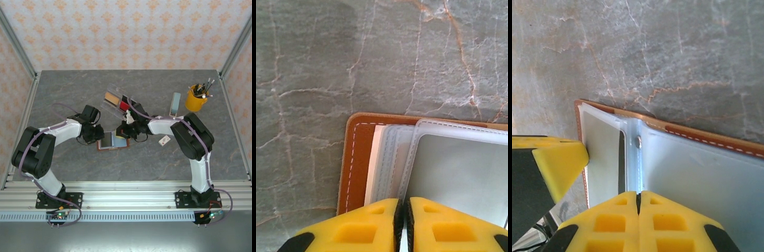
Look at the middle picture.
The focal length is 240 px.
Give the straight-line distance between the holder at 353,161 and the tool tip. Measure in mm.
About 27 mm.

